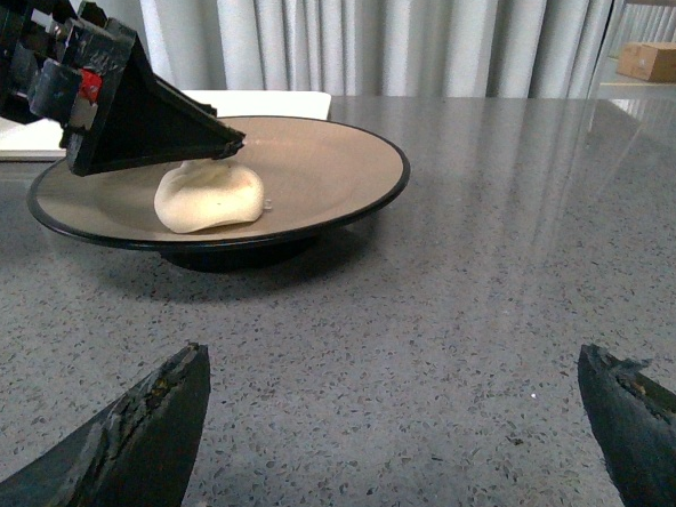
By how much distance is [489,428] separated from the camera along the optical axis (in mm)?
170

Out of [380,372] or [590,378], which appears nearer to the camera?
[590,378]

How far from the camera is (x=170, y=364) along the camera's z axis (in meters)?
0.088

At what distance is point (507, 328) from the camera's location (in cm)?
22.0

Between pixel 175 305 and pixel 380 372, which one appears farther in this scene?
pixel 175 305

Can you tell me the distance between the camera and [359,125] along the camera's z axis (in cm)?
55.9

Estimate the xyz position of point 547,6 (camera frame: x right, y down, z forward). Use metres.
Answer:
(0.300, -0.355, 0.642)

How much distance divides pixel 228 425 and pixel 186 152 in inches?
5.41

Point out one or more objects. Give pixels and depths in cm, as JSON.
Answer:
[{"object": "countertop", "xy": [459, 308], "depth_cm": 23.4}]

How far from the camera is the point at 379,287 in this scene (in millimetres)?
253

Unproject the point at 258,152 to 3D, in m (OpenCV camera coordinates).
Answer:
(-0.063, -0.080, 0.360)

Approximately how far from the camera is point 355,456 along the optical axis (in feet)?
0.527

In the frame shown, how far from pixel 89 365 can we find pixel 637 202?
38.7cm

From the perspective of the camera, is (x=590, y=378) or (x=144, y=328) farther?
(x=144, y=328)

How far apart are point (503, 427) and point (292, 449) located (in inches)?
3.12

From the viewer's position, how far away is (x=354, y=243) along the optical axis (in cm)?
29.7

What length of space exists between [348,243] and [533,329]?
125 mm

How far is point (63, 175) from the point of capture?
0.275 meters
